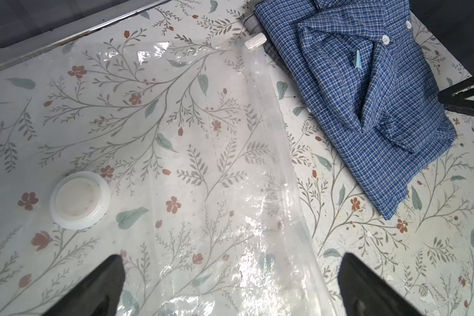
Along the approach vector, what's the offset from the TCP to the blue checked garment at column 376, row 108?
about 22.3 centimeters
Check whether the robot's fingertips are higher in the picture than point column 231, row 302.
yes
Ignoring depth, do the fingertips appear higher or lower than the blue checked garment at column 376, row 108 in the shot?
lower
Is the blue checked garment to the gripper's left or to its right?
right
